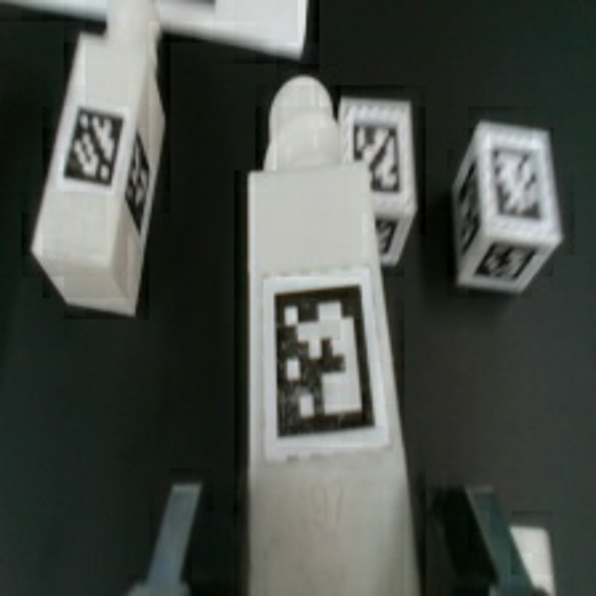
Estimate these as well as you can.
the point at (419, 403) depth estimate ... 19.5 centimeters
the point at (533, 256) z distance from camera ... 18.9 centimeters
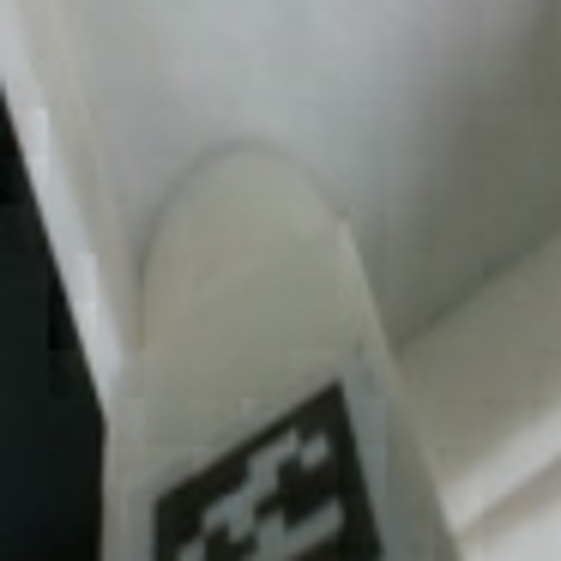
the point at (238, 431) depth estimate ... 9.9 centimeters
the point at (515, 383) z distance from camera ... 13.4 centimeters
